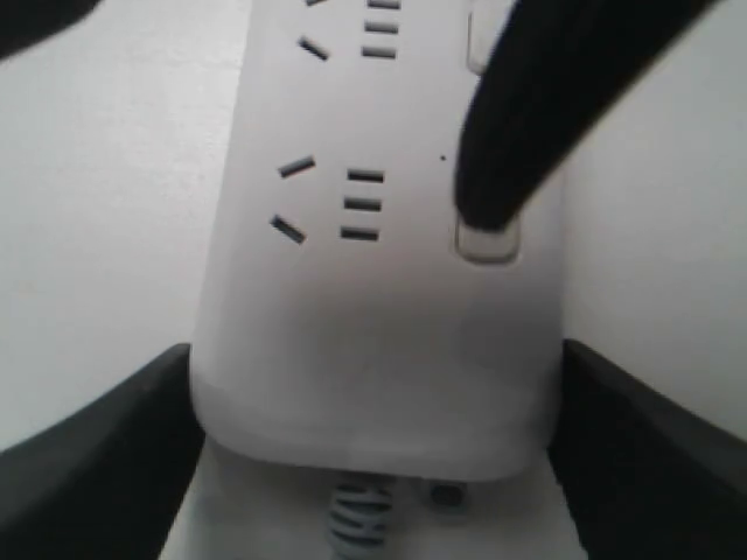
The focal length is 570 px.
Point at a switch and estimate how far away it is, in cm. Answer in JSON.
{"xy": [488, 242], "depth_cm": 11.2}
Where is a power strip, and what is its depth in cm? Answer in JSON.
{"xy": [374, 303], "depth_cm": 10.8}
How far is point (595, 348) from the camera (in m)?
0.141
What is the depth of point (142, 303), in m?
0.143
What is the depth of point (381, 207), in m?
0.113
